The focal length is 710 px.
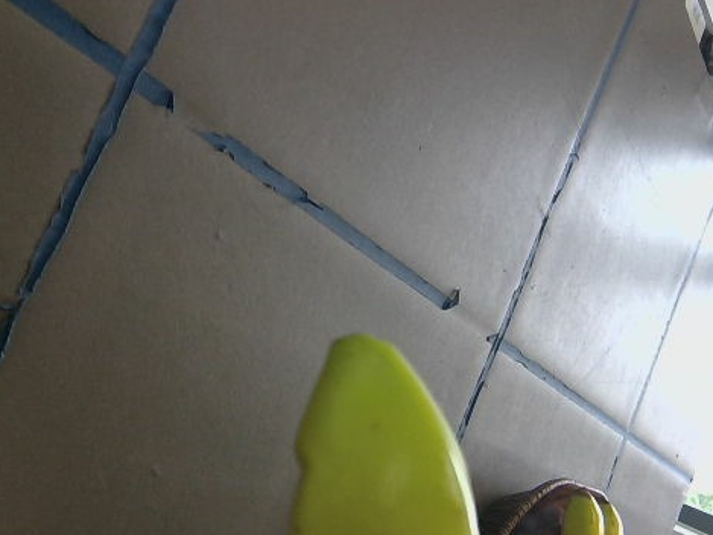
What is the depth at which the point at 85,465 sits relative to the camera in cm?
31.9

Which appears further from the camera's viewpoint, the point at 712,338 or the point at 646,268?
the point at 712,338

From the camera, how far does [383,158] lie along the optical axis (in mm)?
431

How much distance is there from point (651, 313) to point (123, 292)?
660 millimetres

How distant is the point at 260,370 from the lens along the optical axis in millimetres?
390

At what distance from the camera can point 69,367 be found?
305 millimetres

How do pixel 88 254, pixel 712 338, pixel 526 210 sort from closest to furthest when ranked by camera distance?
pixel 88 254 < pixel 526 210 < pixel 712 338

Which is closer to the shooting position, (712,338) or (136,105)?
(136,105)

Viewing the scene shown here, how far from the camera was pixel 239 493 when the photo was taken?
0.394 metres

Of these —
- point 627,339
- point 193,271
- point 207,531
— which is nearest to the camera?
point 193,271

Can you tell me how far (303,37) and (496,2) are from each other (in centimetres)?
17.8

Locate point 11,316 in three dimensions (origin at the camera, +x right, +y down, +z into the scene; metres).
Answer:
(-0.141, 0.020, 0.283)

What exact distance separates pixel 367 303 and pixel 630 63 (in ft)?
1.221

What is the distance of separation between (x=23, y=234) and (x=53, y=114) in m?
0.050

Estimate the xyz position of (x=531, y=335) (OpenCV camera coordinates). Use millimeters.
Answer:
(149, 58, 611)

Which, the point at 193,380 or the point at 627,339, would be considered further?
the point at 627,339

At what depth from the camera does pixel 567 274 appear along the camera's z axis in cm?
64.0

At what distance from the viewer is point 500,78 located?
0.505 m

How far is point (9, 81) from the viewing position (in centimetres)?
26.7

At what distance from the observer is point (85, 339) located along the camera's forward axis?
0.308m

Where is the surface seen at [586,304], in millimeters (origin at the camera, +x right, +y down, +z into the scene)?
(216, 35, 678)

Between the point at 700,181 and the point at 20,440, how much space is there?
0.790 m
